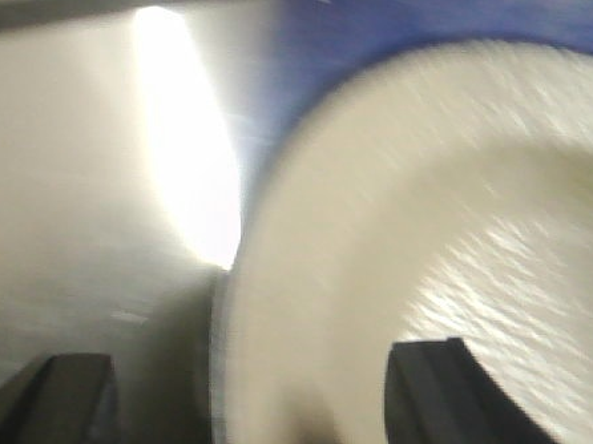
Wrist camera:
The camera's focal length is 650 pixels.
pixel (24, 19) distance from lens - 22 cm.
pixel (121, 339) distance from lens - 18 cm.
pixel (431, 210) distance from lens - 22 cm.
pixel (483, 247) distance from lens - 22 cm.
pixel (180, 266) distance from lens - 20 cm.
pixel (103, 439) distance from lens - 10 cm.
